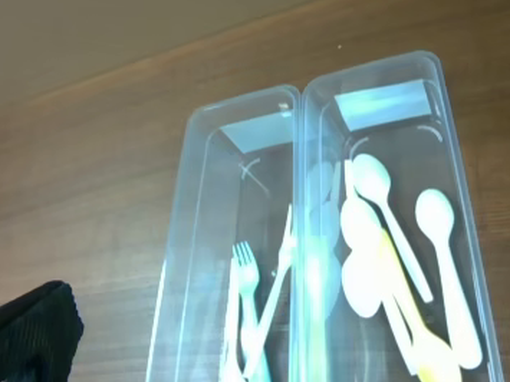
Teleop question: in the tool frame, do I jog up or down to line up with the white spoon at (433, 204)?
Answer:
down
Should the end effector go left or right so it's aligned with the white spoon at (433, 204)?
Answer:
right
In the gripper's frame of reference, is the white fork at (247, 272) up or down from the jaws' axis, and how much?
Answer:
down by 25.8 cm
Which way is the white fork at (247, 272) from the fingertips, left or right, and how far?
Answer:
left by 6.0 cm
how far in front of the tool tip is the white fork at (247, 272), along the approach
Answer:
30.9 cm
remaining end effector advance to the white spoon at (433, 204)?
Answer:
30.0 cm
